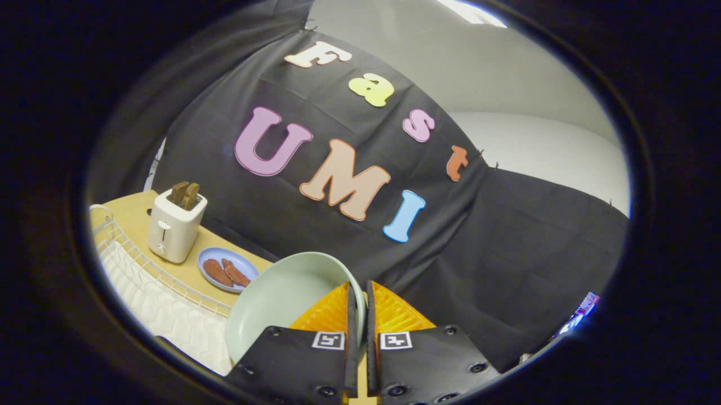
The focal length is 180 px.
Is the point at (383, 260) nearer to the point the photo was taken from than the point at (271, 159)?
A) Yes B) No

B) No

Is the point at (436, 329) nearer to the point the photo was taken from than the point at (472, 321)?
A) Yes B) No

A) Yes

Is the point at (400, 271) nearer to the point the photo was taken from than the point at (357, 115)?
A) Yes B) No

B) No

